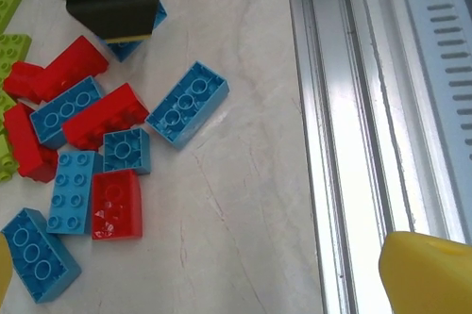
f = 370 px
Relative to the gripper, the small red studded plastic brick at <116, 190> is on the left.
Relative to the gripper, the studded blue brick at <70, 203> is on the left.
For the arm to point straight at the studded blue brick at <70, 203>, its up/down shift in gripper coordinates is 10.8 centimeters down.
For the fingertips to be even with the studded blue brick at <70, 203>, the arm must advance 14.9 centimeters.
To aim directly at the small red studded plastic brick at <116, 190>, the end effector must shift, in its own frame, down.
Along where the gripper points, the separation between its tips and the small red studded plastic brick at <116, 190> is 15.4 centimeters.
